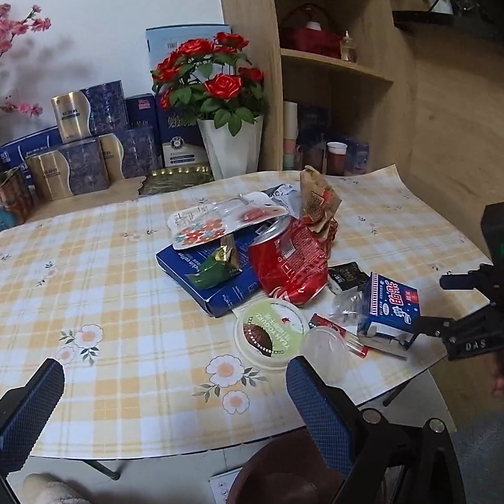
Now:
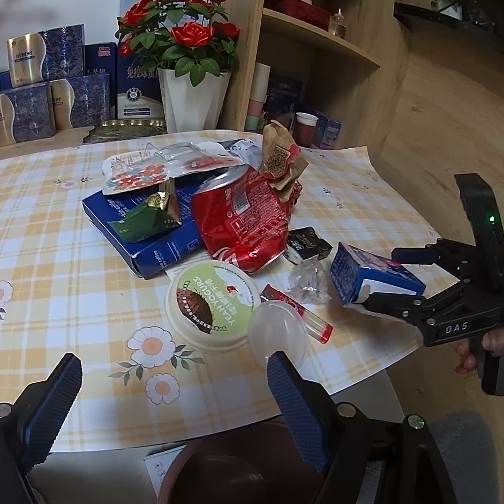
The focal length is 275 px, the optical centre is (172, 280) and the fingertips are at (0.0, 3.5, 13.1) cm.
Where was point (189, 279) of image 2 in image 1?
[251, 316]
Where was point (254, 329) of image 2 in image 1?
[304, 351]
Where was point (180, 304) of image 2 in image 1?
[246, 336]
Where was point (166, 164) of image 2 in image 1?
[223, 218]
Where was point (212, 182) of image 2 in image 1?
[264, 235]
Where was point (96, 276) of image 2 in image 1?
[174, 317]
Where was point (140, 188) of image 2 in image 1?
[205, 242]
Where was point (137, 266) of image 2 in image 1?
[209, 307]
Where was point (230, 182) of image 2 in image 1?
[278, 234]
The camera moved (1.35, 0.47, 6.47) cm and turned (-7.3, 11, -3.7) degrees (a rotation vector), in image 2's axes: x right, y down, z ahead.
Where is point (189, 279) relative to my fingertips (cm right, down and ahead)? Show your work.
Match in image 1: (251, 316)
Lens distortion: small
Corrected for the turn = (251, 316) rotated by (7.3, -11, 3.7) degrees = (194, 283)
Shift in x = 194 - 189 = 5 px, too small to triangulate
Estimated depth ≈ 23.9 cm
Right of the camera = (x - centre x) × depth / focal length = (189 - 172) × 23.9 / 275 = 1.5 cm
Down from the camera = (y - centre y) × depth / focal length = (279 - 280) × 23.9 / 275 = -0.1 cm
Offset = (right, down, depth) - fingertips = (1.5, -0.1, 23.9) - (0.0, 3.5, 13.1) = (1.5, -3.6, 10.8) cm
Is that point where the fingertips would close? no
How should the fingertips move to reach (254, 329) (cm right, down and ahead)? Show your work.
Match in image 1: (304, 351)
Lens distortion: too large to triangulate
Estimated depth ≈ 21.8 cm
Right of the camera ≈ 6.7 cm
Down from the camera ≈ 4.1 cm
Offset = (right, down, depth) - fingertips = (6.7, 4.1, 21.8) - (0.0, 3.5, 13.1) = (6.7, 0.6, 8.7) cm
Is that point where the fingertips would close? no
